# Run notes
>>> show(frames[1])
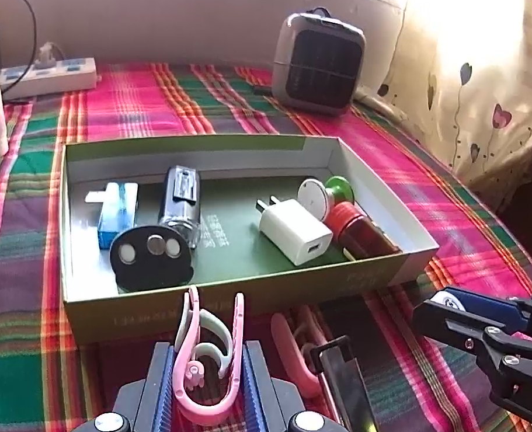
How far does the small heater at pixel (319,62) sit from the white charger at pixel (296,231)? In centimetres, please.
30.2
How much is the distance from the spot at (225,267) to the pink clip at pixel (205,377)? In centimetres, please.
11.3
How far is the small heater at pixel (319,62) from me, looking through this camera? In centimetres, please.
43.8
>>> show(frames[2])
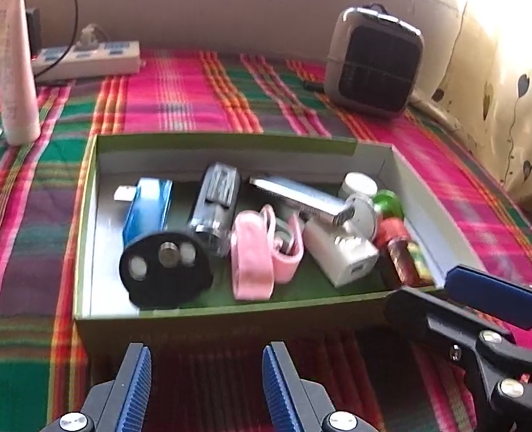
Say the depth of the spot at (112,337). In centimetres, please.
13.2
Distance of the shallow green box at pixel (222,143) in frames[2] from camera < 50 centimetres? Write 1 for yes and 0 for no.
1
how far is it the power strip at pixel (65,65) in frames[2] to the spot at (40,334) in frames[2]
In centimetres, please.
35.3
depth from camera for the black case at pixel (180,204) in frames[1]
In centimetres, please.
21.9
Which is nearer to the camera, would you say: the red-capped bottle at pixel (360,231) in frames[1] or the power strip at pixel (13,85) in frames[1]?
red-capped bottle
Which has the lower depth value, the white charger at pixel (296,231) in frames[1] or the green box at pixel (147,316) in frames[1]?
green box
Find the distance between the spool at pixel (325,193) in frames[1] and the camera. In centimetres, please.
25.5
